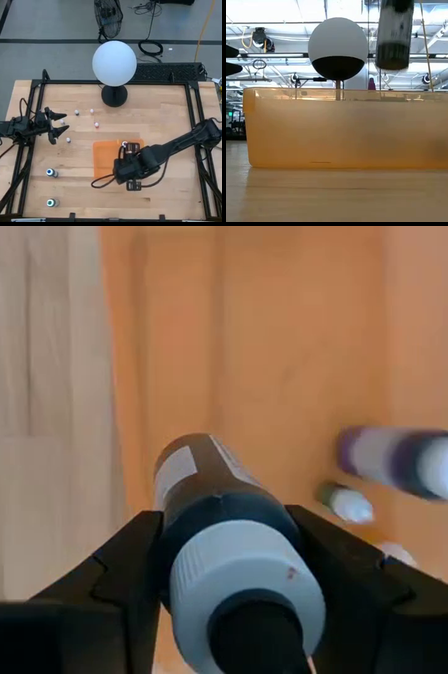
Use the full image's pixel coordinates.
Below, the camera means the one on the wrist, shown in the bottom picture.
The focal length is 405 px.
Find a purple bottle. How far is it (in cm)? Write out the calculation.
Pixel: (425, 462)
Opposite edges: (433, 500), (440, 429)
Span in the image = sqrt((440 - 433)**2 + (500 - 429)**2) = 71 px
Real span ~ 3.3 cm
Distance = focal length * real span / span in the image = 405 * 3.3 / 71 = 18.8 cm
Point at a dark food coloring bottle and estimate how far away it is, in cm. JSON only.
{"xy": [205, 490], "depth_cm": 9.1}
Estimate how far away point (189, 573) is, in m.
0.070
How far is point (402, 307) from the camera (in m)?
0.262
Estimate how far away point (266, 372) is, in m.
0.257
